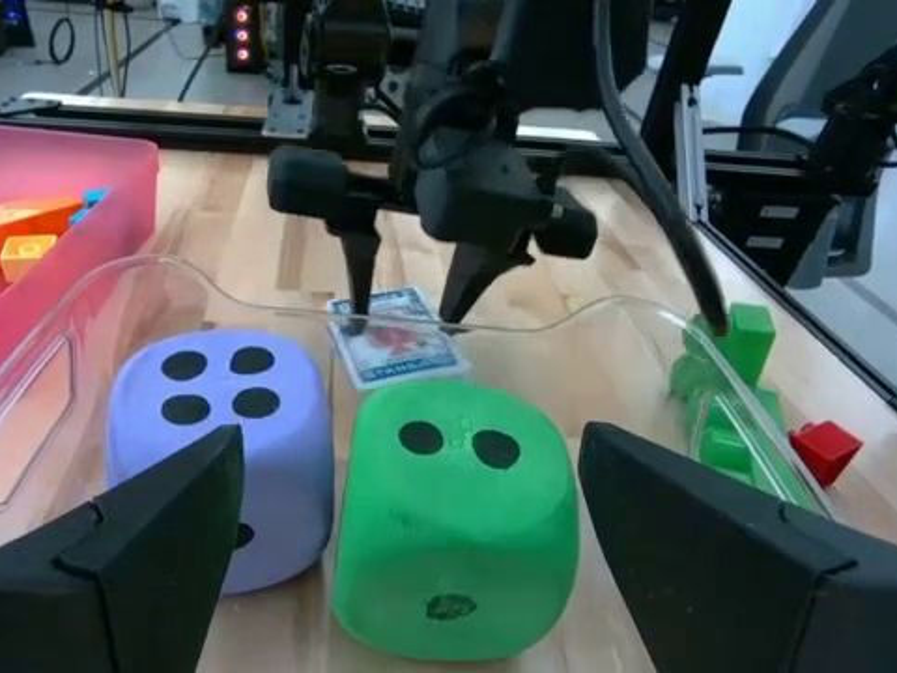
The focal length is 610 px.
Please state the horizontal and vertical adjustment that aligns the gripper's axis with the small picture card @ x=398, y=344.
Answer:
Right by 0.013 m / down by 0.083 m.
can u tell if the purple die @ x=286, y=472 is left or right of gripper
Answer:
Left.
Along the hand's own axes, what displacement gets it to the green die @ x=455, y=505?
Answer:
Right by 0.019 m / down by 0.058 m / forward by 0.065 m.
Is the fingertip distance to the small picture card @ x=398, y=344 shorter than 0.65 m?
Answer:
Yes.
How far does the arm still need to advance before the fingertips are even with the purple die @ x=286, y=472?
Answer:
0.092 m.
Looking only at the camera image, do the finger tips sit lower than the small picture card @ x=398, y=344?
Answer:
Yes.
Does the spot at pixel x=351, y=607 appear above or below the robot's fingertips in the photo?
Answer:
Below.
